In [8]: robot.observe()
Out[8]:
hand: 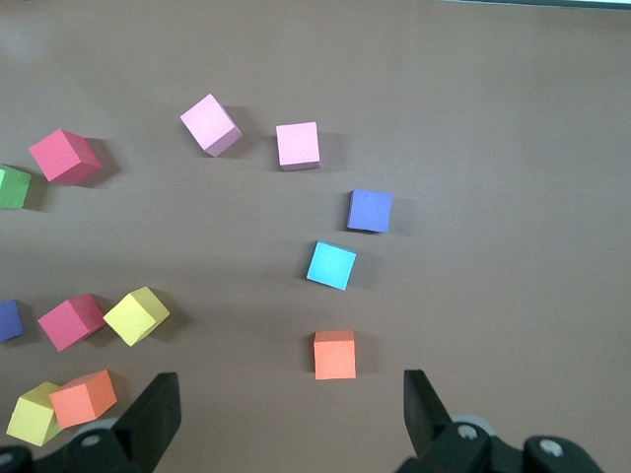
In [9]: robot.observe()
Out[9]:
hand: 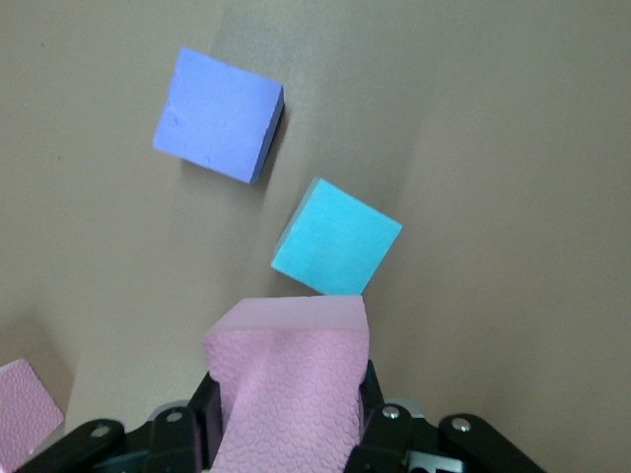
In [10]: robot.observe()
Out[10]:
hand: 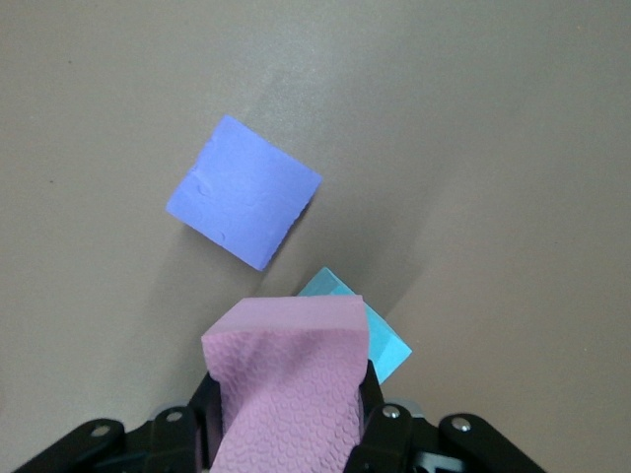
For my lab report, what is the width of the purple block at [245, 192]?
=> 58 mm.
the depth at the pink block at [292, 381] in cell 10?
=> 135 mm.
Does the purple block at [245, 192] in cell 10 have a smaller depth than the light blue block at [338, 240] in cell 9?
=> Yep.
